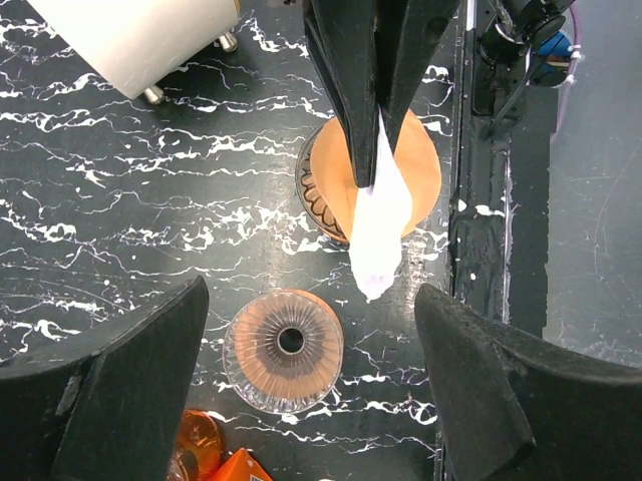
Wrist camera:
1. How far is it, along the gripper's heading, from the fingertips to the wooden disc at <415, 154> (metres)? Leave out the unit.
0.172
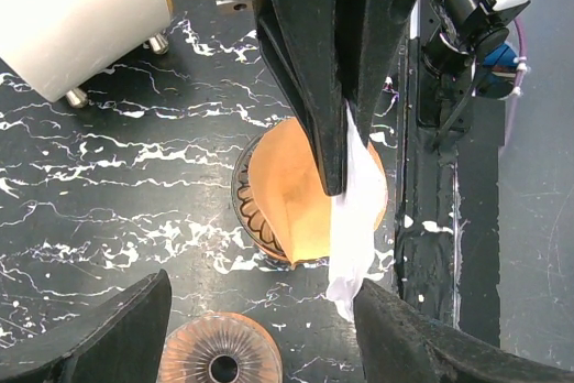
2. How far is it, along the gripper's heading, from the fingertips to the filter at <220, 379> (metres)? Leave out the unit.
0.059
